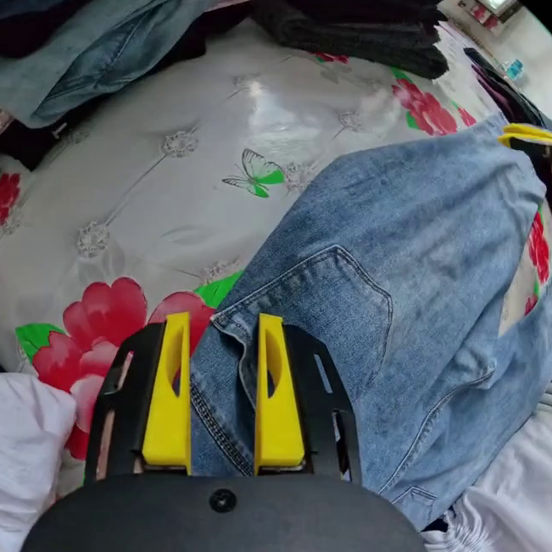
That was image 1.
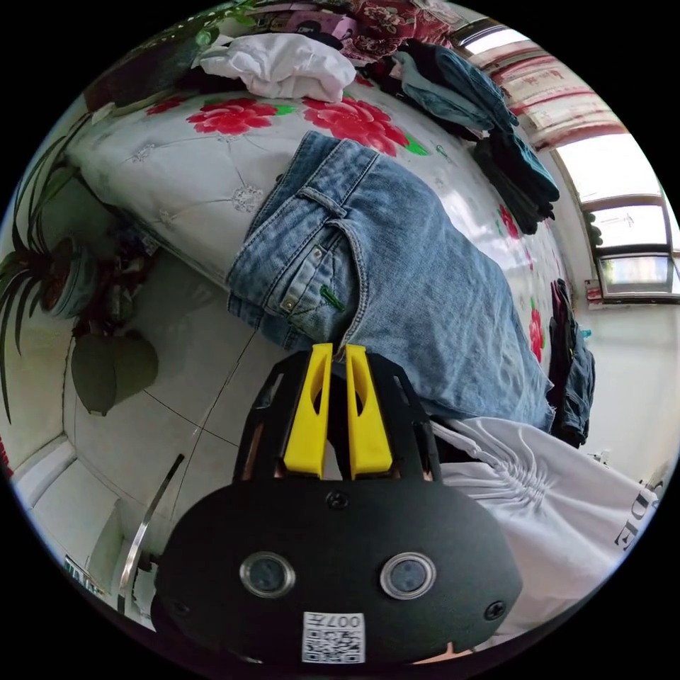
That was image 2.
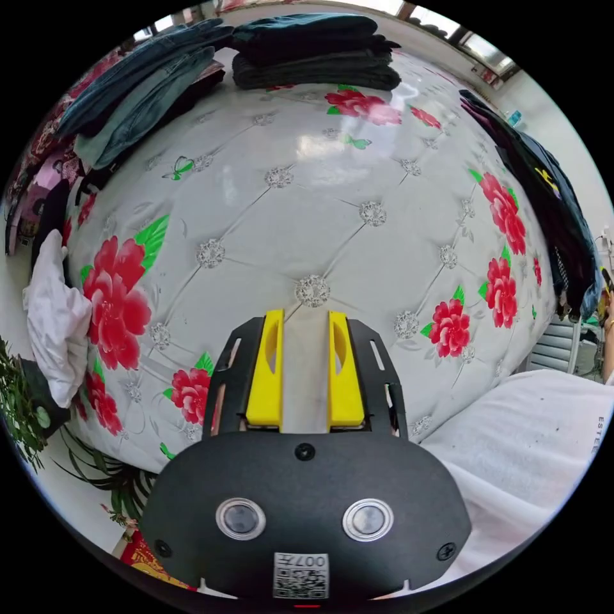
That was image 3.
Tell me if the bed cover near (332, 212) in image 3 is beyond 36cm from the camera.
No
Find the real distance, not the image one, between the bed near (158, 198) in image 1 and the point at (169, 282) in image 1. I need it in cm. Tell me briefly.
Close to 8.6cm.
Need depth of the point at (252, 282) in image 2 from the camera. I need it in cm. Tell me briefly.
Roughly 18.0cm from the viewpoint.
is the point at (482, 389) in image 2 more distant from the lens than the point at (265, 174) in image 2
Yes
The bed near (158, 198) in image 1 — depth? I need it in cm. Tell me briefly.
21.1cm.
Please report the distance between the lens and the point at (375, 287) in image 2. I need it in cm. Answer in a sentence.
It's 20.4cm away.
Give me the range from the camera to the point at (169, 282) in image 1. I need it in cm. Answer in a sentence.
The camera is 19.9cm from the point at (169, 282) in image 1.
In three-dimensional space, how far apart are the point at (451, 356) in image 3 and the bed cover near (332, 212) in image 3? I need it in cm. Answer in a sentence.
That's roughly 26.8cm.
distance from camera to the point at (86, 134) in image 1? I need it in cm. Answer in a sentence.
It's about 20.5cm away.
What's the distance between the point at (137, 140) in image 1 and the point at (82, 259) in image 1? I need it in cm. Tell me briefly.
Roughly 14.6cm.
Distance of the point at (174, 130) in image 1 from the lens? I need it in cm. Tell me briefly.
22.9cm, roughly.
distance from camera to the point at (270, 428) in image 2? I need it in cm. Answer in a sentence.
It's about 7.1cm away.
